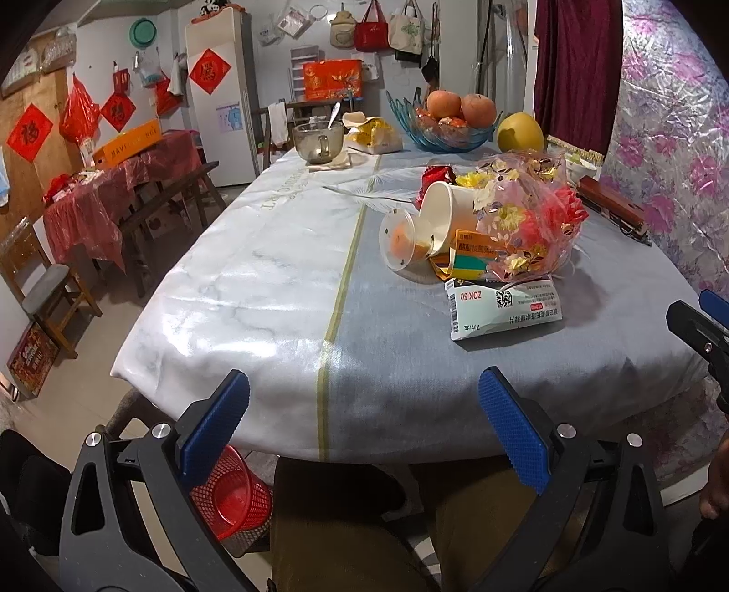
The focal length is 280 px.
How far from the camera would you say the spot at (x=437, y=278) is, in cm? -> 24.8 cm.
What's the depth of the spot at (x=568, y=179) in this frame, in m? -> It's about 0.454 m away.
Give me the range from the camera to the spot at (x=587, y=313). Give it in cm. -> Roughly 20.7 cm from the viewpoint.
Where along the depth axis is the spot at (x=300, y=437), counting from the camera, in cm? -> The spot at (x=300, y=437) sits about 18.7 cm away.
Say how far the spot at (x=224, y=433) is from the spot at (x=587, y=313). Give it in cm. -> Around 29.3 cm.
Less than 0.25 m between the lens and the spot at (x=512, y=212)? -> Yes.
